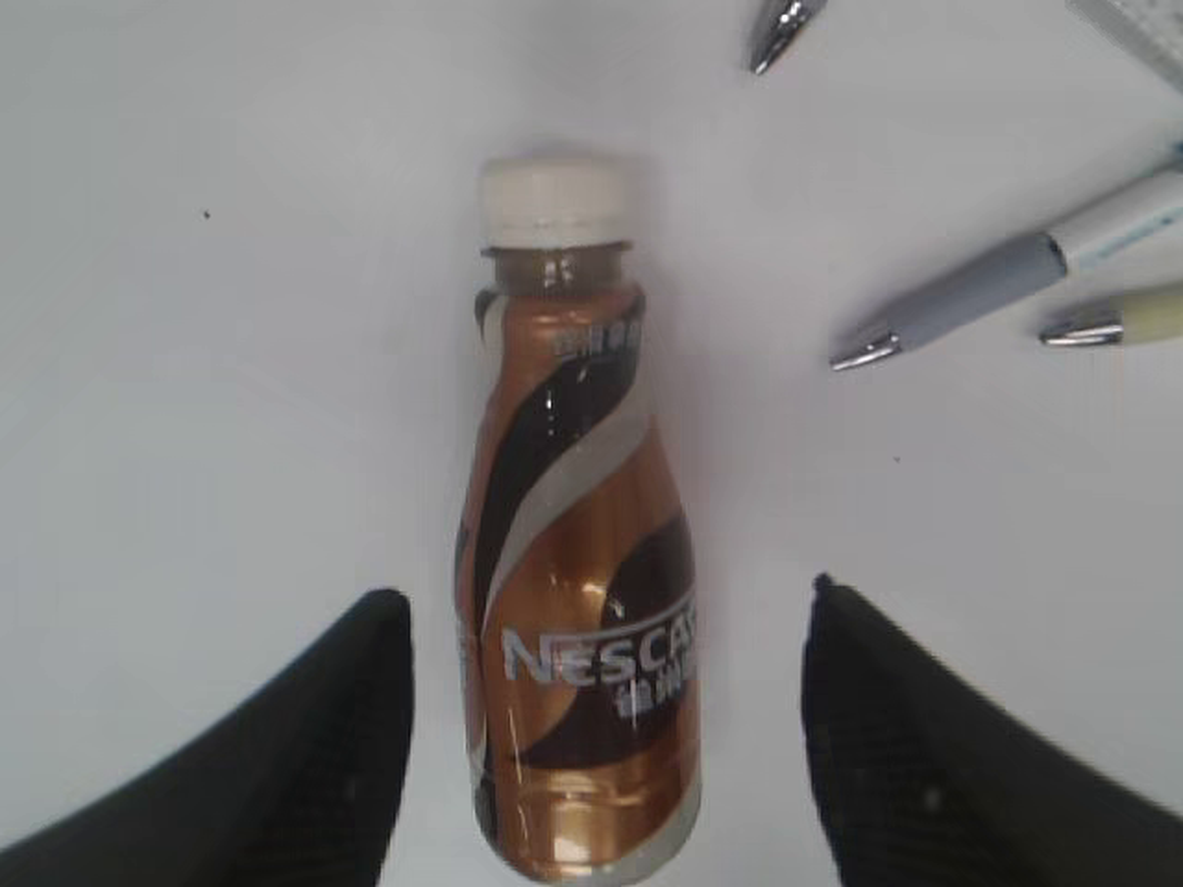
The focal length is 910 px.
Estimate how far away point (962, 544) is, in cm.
24.2
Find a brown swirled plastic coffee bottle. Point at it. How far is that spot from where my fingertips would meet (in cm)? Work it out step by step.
Where the fingertips would meet: pixel (610, 652), depth ≈ 12.0 cm
Brown swirled plastic coffee bottle: pixel (573, 549), depth ≈ 19.3 cm
Ahead = object depth - fingertip depth = 19.3 - 12.0 = 7.3 cm
Right of the fingertips ≈ -0.6 cm
Down from the fingertips ≈ -0.3 cm
Total distance = sqrt(ahead^2 + right^2 + down^2) = sqrt(7.3^2 + (-0.6)^2 + (-0.3)^2) = 7.3 cm
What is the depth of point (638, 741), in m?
0.203
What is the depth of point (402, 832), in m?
0.286
